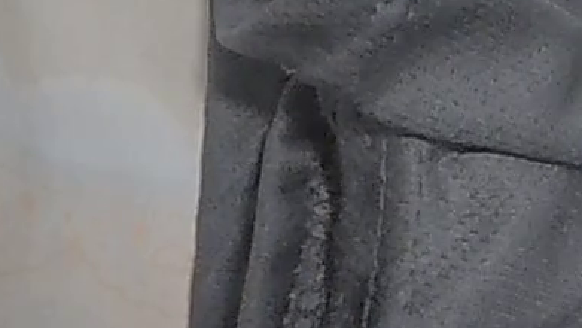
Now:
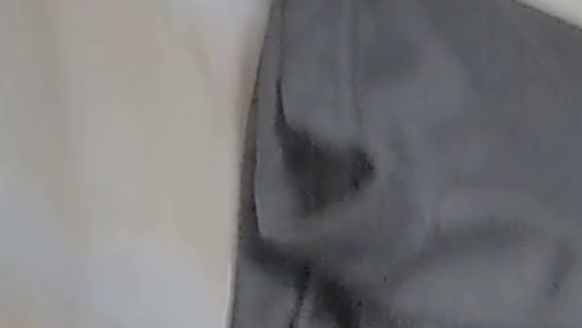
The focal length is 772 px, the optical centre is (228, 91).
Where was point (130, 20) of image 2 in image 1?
out of view
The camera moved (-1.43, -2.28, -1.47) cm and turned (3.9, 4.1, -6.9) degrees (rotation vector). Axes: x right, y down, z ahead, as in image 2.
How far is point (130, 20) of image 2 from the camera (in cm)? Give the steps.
In image 1: out of view, so can't triangulate
Depth ≈ 16.5 cm
